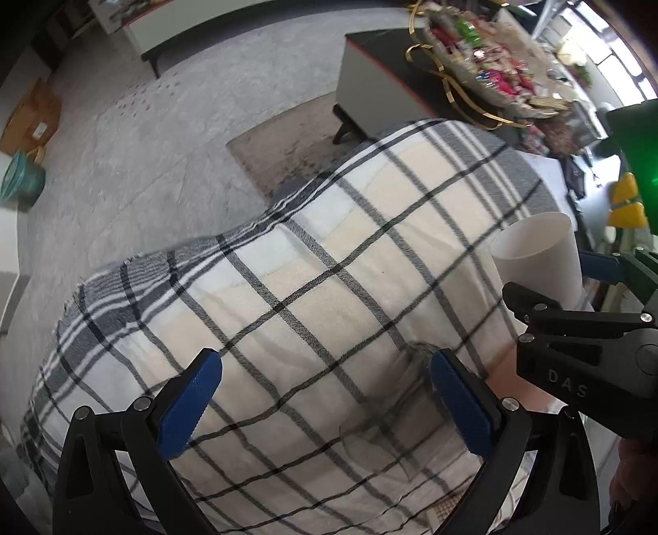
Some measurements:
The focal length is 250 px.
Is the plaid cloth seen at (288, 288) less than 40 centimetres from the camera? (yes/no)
Yes
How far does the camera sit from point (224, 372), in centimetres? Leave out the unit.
18.0
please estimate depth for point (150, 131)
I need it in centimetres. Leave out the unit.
67.5
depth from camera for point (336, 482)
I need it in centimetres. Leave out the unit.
18.1
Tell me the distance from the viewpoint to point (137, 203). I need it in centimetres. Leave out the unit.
65.8
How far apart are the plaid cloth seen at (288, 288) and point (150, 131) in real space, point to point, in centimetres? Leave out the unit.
99.3
